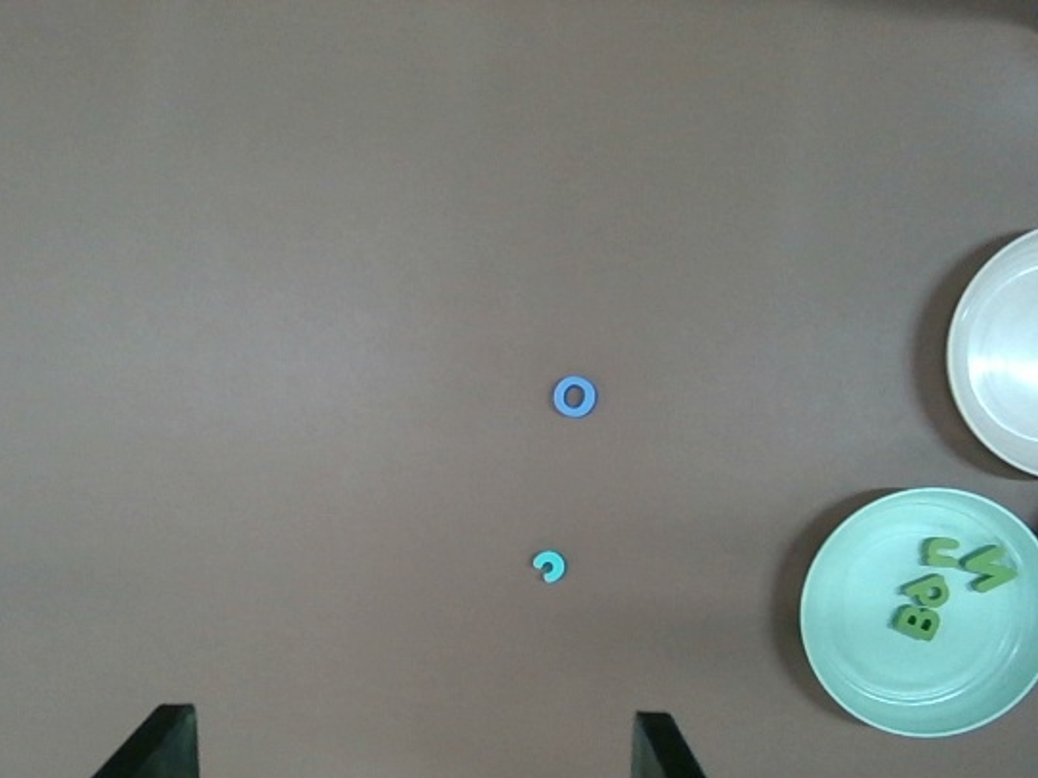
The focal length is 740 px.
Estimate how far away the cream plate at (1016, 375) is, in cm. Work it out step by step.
Physical span ≈ 16.8 cm
Opposite edges: (1007, 243), (1007, 463)
Span in the image = 463 − 243 = 220 px
Depth = focal length × physical span ÷ span in the image = 740 × 16.8 ÷ 220 = 56.5 cm
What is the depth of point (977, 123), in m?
0.576
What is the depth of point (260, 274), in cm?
60.5
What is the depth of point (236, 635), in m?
0.623
